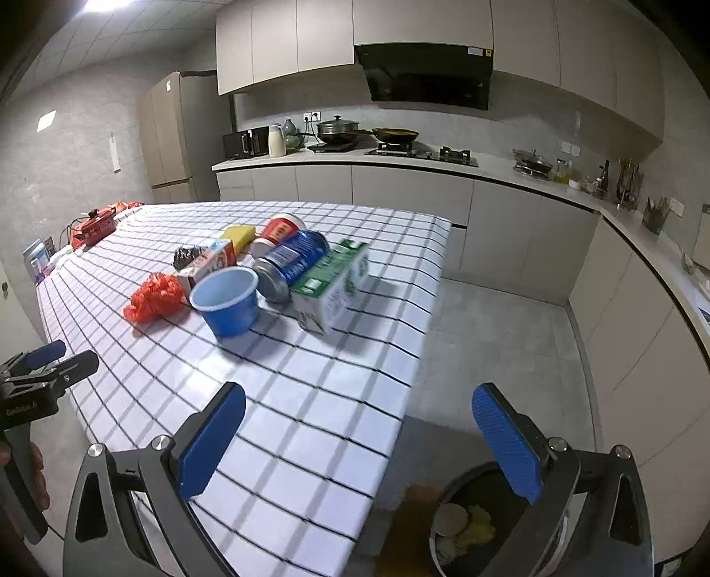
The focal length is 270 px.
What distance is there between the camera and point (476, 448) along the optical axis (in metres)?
0.948

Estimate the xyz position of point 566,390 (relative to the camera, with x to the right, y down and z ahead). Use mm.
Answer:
(1116, 450, 1085)

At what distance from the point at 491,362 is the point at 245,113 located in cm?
293.4

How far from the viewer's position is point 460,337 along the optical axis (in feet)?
4.721

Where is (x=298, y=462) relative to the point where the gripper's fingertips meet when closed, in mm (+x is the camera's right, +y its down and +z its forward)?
(-49, 89, 61)

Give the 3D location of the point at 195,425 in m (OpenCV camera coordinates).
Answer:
(-0.054, 0.039, 0.073)

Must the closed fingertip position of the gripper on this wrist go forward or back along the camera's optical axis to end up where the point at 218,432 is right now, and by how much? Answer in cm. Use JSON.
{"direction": "back", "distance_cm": 4.8}

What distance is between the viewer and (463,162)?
4.690ft

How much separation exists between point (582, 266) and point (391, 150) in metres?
1.515

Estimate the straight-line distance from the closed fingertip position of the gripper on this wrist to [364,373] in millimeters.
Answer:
136

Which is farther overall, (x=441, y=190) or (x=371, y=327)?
(x=441, y=190)

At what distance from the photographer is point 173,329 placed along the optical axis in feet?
1.021

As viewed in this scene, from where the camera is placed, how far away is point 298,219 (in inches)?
16.82

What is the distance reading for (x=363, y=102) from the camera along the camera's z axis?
1693mm

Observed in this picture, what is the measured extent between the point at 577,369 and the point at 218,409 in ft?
5.759

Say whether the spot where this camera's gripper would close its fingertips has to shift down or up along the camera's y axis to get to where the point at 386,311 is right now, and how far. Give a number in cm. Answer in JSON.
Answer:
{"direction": "up", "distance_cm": 3.1}

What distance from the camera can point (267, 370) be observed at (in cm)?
26.4

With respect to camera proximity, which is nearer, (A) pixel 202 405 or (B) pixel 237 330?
(A) pixel 202 405

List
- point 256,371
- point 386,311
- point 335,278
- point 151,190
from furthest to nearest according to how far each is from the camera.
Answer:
point 151,190, point 386,311, point 335,278, point 256,371

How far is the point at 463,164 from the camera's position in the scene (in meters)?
1.404

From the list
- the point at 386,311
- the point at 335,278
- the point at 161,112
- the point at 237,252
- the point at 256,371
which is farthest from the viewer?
the point at 161,112

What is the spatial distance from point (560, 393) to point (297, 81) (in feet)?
9.572

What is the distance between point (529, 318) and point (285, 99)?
2.618 meters

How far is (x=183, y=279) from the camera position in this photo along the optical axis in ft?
1.055

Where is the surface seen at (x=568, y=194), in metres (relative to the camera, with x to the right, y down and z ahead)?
(1.278, -0.678, 1.181)

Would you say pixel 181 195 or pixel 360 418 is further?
pixel 181 195

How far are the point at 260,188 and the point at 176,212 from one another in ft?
4.364
